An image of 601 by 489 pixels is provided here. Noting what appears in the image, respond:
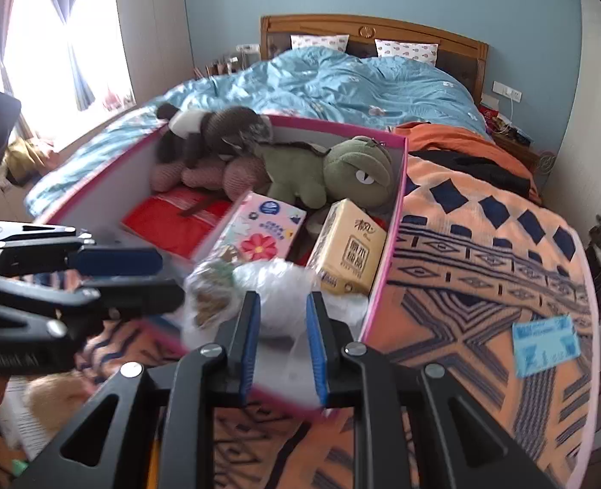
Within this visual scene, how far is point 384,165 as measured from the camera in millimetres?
211

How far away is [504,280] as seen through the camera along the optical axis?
234mm

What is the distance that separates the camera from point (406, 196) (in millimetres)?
332

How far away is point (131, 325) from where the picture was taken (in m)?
0.22

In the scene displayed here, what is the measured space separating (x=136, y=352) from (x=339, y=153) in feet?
0.85

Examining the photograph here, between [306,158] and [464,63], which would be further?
[464,63]

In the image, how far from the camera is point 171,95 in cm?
112.4

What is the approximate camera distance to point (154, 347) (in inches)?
8.08

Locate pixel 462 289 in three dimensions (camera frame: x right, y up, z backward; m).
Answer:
(0.169, -0.048, -0.234)

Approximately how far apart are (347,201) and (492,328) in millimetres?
195

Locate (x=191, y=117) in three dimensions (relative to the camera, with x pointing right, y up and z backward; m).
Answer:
(-0.120, 0.141, -0.252)

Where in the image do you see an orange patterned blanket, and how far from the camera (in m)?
(486, 273), 0.244 m

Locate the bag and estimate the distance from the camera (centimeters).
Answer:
(267, 295), 14.8 centimeters

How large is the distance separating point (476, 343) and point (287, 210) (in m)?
0.22

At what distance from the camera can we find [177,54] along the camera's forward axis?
1940 mm

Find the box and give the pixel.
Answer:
(383, 273)

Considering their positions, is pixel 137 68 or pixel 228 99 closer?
pixel 228 99

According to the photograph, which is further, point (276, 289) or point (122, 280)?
point (276, 289)

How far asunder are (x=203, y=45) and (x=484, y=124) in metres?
2.60

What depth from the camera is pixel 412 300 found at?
0.23 meters

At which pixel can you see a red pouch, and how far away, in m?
(173, 222), 0.270 m

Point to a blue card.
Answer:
(546, 344)
